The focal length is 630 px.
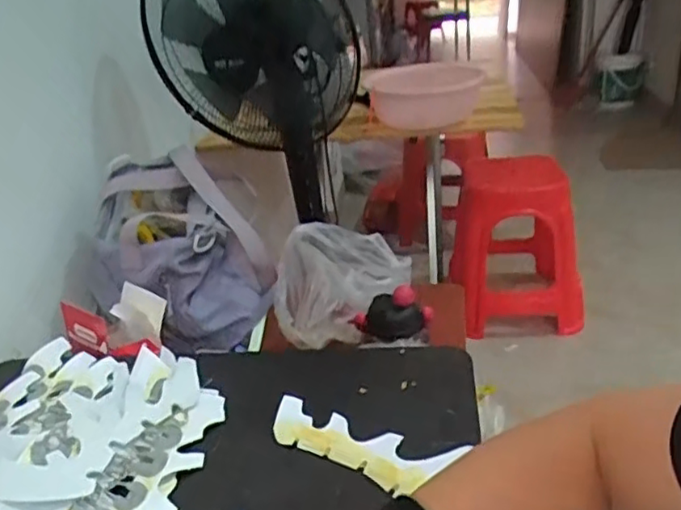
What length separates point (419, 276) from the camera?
7.393 ft

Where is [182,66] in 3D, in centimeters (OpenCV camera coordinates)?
(-30.1, -35.8, 120.5)

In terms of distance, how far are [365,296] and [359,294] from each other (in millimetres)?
12

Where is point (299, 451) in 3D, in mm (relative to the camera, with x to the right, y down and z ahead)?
(-39, 186, 600)

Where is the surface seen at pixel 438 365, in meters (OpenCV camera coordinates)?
(0.102, 0.116, 0.663)

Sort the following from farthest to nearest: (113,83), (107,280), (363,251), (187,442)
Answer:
(113,83) → (363,251) → (107,280) → (187,442)

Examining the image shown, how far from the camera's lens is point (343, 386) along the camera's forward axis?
2.222 ft

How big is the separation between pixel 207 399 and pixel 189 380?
0.032 metres

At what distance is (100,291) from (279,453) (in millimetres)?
501

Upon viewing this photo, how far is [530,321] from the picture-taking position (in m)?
1.961

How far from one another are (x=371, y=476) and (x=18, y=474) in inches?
12.37

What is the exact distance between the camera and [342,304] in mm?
1040

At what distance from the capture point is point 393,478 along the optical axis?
0.550 m

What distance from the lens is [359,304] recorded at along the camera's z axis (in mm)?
1073

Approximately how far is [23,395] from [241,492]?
1.071 feet

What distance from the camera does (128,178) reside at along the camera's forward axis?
3.344 feet

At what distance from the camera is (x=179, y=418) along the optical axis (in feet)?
2.110

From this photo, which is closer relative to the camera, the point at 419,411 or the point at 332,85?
the point at 419,411

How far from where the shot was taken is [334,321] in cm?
105.3

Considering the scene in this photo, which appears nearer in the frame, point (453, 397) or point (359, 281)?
point (453, 397)

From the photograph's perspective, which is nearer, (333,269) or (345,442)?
(345,442)

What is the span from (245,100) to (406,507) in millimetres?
975

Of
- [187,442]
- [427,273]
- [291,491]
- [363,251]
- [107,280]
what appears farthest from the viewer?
[427,273]
